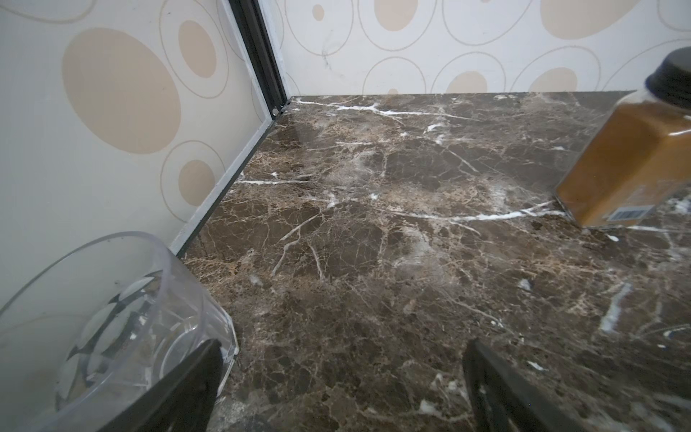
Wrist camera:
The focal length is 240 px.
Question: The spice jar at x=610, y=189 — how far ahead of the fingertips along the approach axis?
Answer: 0.091 m

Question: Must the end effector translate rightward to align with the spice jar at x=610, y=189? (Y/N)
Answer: Y

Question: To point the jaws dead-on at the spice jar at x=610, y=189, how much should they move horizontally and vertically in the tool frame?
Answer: 0.181 m to the right / 0.029 m up

